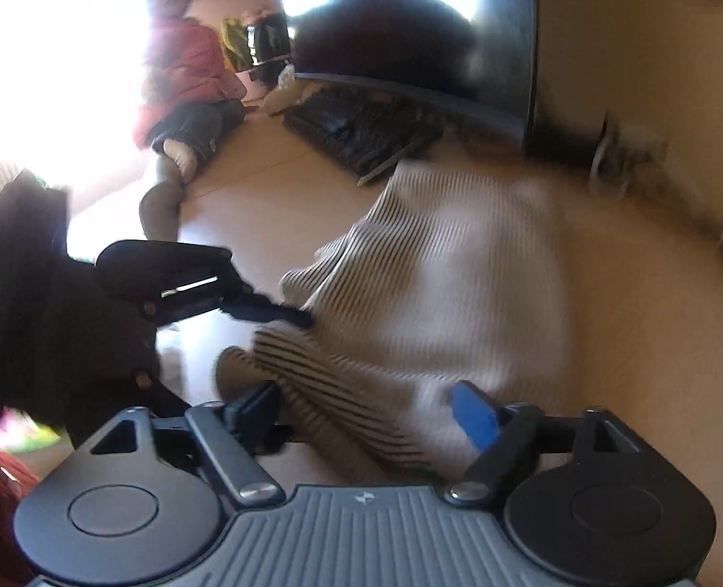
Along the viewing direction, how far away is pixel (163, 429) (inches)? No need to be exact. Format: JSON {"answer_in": 3}
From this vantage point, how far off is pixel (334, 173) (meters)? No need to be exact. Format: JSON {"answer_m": 0.44}
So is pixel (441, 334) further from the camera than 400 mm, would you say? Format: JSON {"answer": false}
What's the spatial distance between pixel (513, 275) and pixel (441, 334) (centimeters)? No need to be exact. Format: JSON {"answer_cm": 6}
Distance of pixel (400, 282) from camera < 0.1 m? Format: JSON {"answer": false}
